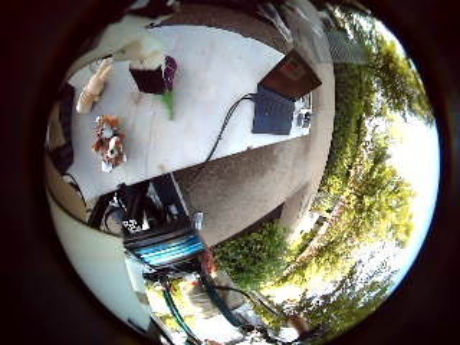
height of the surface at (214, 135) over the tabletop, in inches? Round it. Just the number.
0
